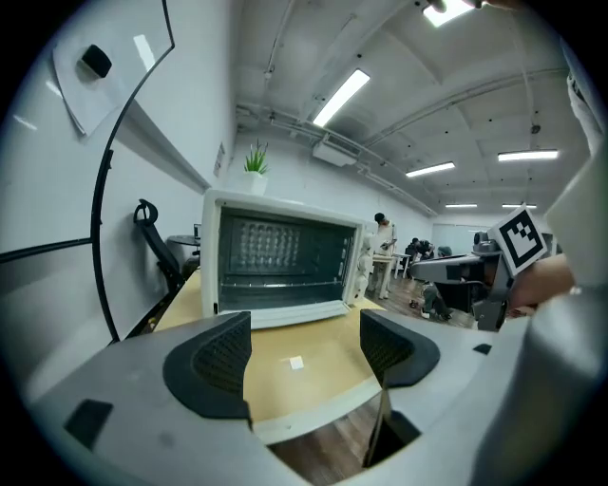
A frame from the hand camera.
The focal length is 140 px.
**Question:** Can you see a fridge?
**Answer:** No

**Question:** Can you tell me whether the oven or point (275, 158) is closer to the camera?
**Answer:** The oven

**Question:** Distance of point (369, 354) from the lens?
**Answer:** 0.06 m

